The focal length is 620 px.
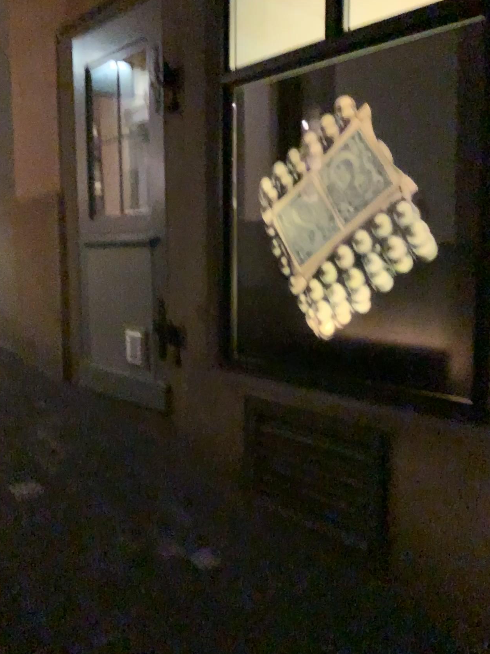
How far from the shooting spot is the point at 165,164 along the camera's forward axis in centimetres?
283

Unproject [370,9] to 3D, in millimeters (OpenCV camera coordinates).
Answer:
(540, -1361, 2627)

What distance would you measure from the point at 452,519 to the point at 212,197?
1.54m

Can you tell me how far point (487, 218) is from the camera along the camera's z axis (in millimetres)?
1729

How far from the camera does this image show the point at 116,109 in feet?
10.5

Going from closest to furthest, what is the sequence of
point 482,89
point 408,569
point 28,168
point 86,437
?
1. point 482,89
2. point 408,569
3. point 86,437
4. point 28,168

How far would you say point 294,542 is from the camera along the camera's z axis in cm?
224

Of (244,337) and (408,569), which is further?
(244,337)

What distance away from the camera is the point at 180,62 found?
270 centimetres

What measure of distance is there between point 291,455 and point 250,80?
1.44 m

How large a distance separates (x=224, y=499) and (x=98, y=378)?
4.08ft

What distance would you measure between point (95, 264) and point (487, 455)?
2.37 metres

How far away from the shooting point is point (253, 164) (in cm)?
249

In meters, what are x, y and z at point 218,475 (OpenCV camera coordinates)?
(-0.11, 0.62, 2.63)

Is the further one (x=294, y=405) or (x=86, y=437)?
(x=86, y=437)

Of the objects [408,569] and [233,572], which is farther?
[233,572]

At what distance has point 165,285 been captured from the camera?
2.93 meters

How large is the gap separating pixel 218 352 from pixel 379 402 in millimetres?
812

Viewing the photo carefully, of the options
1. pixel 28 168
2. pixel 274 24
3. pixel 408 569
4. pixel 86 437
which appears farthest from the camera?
pixel 28 168

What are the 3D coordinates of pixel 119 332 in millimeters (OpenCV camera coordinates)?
(-659, 26, 3263)

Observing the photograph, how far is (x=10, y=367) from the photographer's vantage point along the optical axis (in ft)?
13.2

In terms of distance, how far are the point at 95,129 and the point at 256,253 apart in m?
1.35

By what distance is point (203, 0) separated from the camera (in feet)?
8.50
